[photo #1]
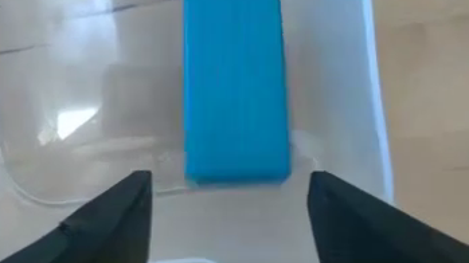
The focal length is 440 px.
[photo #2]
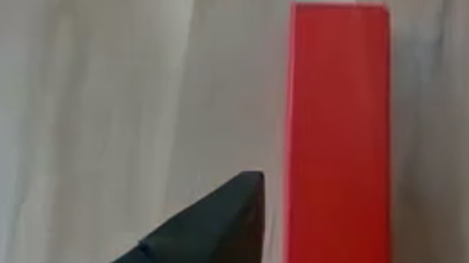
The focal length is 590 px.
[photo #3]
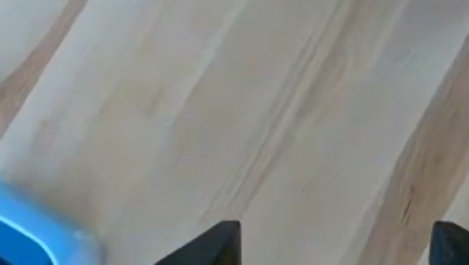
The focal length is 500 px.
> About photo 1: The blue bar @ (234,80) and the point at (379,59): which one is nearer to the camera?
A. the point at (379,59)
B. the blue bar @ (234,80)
B.
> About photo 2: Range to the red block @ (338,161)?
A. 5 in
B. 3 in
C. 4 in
A.
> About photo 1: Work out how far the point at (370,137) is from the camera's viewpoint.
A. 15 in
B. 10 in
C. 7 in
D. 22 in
C.
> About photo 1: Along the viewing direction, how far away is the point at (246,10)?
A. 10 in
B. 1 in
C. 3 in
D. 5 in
D.
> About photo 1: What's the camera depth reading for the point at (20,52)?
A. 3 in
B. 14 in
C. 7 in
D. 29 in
C.
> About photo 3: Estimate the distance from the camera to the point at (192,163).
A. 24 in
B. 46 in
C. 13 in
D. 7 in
C.
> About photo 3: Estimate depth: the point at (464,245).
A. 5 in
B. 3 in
B.
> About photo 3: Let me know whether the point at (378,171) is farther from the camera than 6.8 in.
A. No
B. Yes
B.
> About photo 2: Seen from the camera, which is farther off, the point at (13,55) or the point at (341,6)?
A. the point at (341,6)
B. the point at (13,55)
B.
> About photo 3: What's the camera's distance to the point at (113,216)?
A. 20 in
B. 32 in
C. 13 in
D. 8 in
C.
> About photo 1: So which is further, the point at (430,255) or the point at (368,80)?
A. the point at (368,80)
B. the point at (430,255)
A.
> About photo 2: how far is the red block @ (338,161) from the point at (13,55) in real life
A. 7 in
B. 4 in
B.
